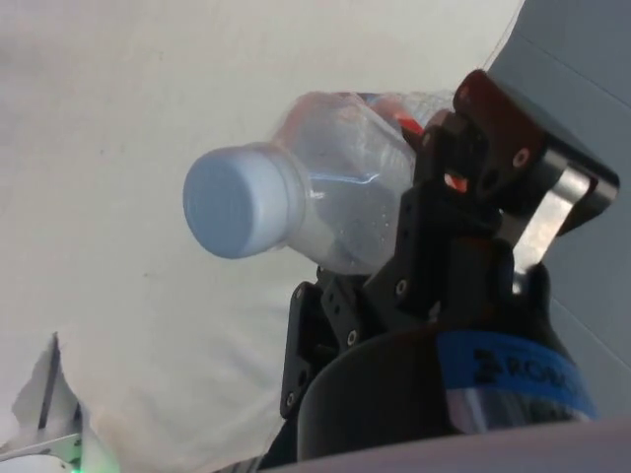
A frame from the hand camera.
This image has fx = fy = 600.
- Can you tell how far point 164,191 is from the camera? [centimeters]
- It's about 54.9cm away.
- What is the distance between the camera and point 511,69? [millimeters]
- 1319mm or so.
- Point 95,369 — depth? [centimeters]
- Around 66.6cm.
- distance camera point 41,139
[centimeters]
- Roughly 45.0cm from the viewpoint.
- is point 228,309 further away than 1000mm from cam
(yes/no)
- No.
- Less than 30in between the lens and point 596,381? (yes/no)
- No.
